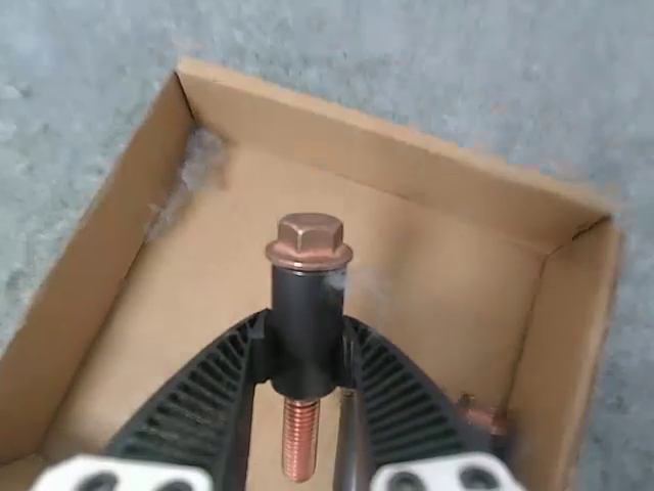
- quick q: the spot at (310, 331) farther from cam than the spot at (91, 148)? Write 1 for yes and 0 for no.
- 0
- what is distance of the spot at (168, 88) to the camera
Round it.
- About 18 centimeters
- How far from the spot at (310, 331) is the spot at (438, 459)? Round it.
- About 5 centimeters
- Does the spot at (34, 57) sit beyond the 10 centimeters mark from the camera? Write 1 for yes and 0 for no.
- 1
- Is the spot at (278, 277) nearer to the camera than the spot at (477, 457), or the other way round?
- The spot at (477, 457)
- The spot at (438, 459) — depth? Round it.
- About 8 centimeters
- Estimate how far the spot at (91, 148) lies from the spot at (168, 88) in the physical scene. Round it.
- About 6 centimeters
